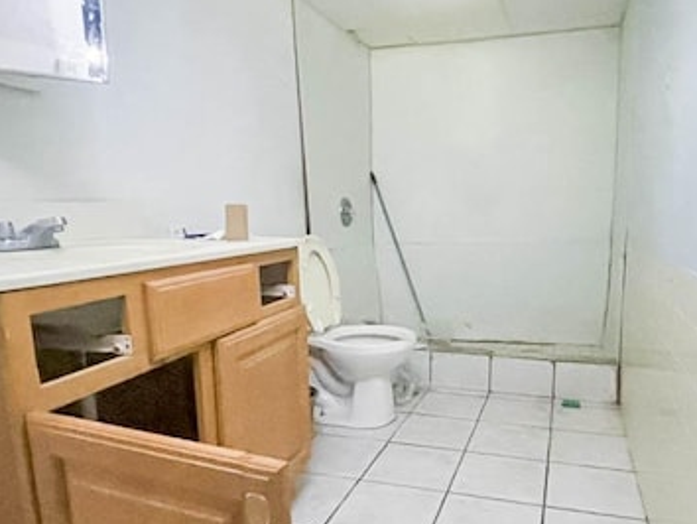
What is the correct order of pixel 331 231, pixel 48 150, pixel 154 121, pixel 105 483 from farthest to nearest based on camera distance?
pixel 331 231
pixel 154 121
pixel 48 150
pixel 105 483

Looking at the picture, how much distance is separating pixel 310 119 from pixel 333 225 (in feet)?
1.68

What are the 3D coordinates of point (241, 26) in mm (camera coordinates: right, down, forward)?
(-373, -854, 2176)

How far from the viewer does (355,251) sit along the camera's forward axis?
118 inches

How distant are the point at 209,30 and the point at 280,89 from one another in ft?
1.45

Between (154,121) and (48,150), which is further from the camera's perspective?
(154,121)

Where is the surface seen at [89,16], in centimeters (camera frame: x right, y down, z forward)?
(-60, -57, 146)

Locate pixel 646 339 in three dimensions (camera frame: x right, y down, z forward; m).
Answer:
(0.93, 0.24, 1.57)

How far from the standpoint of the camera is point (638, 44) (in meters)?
2.06

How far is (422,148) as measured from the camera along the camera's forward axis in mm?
3113

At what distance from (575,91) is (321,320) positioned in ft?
5.95

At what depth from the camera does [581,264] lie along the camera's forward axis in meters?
2.83

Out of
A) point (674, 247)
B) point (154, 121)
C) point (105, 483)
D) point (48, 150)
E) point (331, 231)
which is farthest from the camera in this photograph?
point (331, 231)

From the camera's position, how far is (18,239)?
4.05 feet

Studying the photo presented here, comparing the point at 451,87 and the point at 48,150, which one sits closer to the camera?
the point at 48,150

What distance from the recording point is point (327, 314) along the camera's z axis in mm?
2166

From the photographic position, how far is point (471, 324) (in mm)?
3077

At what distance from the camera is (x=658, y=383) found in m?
1.34

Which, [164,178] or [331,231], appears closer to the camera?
[164,178]

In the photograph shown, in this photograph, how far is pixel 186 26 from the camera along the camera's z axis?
1911mm

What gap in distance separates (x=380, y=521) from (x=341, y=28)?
92.6 inches

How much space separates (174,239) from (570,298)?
2103 millimetres

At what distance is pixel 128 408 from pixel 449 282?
1993 millimetres
